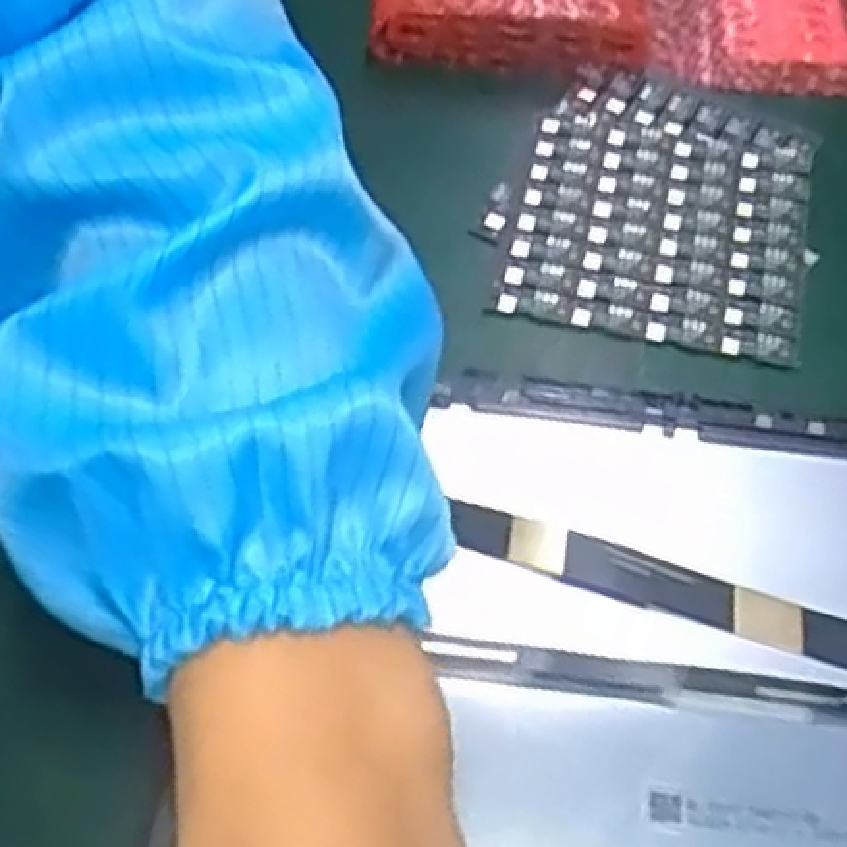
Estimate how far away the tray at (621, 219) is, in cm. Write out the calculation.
Edges: (488, 197), (814, 256)
True size ≈ 12.2 cm
Size in pixels = sqrt((814 - 488)^2 + (256 - 197)^2) = 331 px
Focal length ≈ 1260 px
Depth = focal length * true size / size in pixels = 1260 * 12.2 / 331 = 46.4 cm
